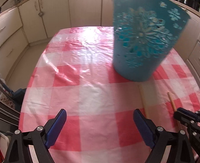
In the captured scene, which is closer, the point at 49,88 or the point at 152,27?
the point at 152,27

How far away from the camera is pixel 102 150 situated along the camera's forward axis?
9.9cm

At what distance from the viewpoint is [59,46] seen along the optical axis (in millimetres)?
234

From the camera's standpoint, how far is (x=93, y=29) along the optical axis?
0.308 m

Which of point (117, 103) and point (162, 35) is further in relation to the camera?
point (117, 103)

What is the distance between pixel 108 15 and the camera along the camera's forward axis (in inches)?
33.14

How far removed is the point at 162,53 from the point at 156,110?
0.100 m

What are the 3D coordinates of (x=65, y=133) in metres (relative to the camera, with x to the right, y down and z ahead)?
(-0.051, 0.077, 0.110)

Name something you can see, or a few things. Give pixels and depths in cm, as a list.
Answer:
- basket [141, 48]: 11.1 cm

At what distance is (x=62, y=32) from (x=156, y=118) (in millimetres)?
395

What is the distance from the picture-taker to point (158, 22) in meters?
0.069

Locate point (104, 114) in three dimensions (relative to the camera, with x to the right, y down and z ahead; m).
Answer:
(0.007, 0.051, 0.133)

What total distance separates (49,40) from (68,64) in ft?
3.945

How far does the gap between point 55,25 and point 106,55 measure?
1084 mm

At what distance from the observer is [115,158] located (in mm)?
91

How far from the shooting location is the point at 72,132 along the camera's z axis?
0.371 ft

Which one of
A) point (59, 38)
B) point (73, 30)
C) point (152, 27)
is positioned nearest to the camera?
point (152, 27)

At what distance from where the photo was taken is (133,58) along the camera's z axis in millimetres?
131
